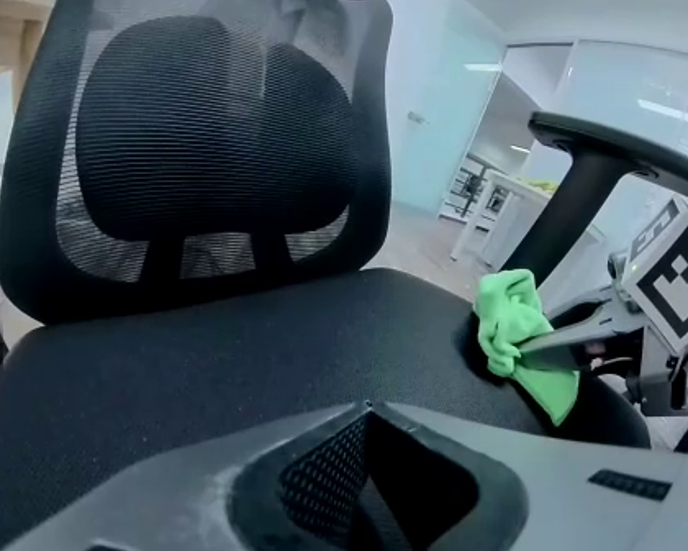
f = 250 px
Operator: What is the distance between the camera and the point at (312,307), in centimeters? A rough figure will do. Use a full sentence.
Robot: The camera is separated from the point at (312,307) by 27 cm.
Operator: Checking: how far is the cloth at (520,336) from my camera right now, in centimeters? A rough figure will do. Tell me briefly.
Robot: The cloth at (520,336) is at a depth of 19 cm.
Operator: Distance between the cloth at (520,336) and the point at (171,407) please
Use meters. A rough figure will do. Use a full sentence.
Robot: A straight line from the cloth at (520,336) to the point at (171,407) would be 0.28 m long.
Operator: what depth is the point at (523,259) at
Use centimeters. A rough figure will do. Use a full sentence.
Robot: The camera sees the point at (523,259) at a depth of 27 cm.
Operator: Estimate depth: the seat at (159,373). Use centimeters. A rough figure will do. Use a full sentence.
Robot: Relative to the camera, the seat at (159,373) sits at a depth of 15 cm.
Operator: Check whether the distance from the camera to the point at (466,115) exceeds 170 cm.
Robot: yes
